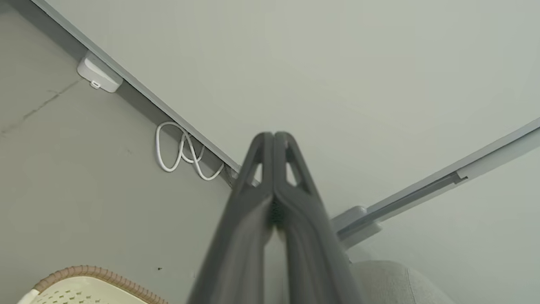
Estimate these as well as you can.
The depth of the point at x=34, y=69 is 66 cm.
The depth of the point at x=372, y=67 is 68 cm.
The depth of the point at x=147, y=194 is 72 cm.
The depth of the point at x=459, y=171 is 83 cm.
